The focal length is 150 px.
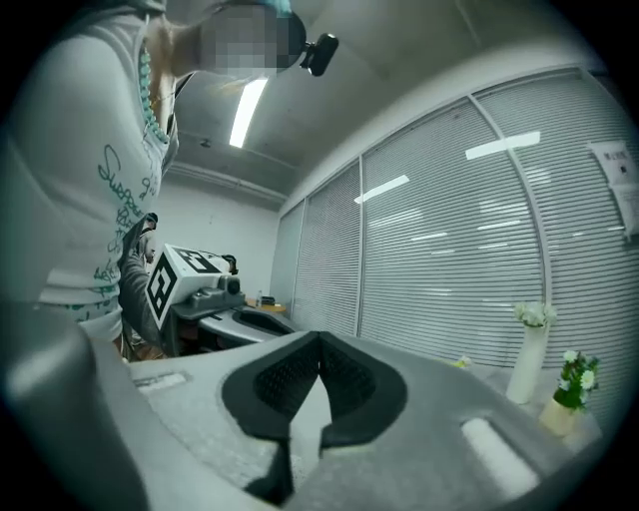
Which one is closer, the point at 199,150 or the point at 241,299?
the point at 241,299

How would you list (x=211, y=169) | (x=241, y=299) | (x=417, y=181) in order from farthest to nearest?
(x=211, y=169)
(x=417, y=181)
(x=241, y=299)

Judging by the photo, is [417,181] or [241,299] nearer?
[241,299]

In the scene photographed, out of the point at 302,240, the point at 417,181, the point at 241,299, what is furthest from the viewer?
the point at 302,240

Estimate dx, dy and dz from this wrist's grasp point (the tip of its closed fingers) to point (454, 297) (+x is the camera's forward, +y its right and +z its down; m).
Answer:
(0.506, 0.705, 0.167)

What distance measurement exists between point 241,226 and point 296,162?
72.90 inches

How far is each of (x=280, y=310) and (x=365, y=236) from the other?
1333mm

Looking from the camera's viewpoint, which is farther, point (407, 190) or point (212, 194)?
point (212, 194)

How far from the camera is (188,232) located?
7.827ft

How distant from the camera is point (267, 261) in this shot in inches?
119.40

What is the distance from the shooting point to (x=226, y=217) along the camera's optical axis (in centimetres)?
280.7

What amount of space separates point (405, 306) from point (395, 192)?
0.827 m

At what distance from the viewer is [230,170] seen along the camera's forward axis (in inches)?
105.34

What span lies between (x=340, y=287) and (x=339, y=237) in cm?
50.0

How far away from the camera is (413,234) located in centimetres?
87.4

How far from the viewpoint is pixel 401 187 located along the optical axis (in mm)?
987

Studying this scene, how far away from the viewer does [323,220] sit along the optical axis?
69.87 inches

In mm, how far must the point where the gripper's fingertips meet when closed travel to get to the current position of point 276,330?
80

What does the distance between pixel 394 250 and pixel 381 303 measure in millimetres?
384

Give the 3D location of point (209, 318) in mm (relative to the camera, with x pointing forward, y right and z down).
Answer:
(116, -104, 59)

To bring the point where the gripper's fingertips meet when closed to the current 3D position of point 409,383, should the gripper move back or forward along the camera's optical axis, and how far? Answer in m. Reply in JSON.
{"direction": "back", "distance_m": 0.063}

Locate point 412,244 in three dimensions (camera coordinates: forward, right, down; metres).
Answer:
(0.869, 0.588, -0.075)

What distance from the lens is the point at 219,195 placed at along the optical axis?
278.4 cm

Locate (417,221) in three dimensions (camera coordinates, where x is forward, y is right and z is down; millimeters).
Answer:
(861, 630, -225)

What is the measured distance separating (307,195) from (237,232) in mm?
1697

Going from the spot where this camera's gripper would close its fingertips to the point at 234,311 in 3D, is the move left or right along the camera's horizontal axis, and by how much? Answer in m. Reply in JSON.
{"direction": "left", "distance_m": 0.092}

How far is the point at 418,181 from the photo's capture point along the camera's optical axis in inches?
34.51
